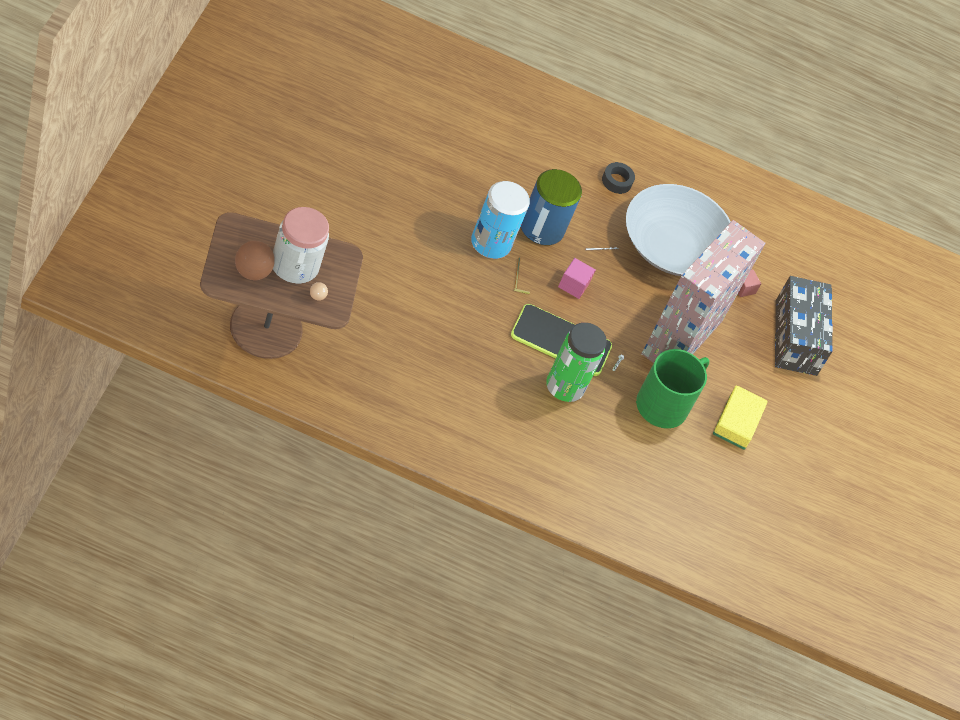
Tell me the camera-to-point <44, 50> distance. ~9.8 feet
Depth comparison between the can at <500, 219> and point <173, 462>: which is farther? point <173, 462>
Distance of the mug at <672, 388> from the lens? ~11.8 feet
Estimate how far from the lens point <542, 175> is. ~12.0 feet
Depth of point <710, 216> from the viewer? ~12.5 feet
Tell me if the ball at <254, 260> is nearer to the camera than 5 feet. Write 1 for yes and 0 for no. 0
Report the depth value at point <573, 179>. ~12.0 feet
